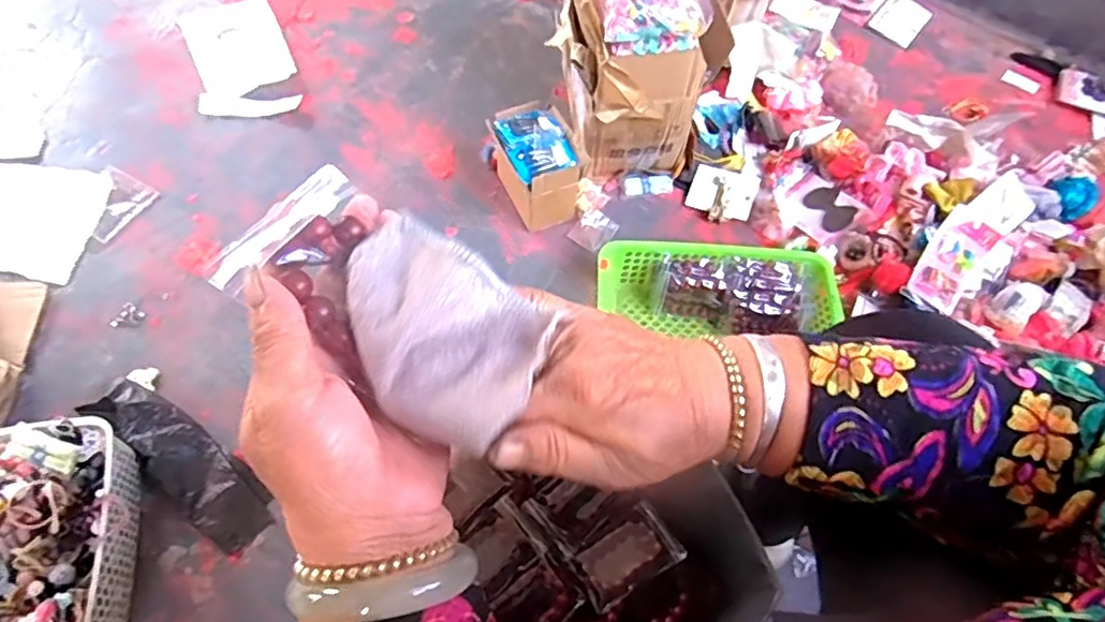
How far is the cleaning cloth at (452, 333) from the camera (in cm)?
26.0
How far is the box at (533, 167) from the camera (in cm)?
94.6
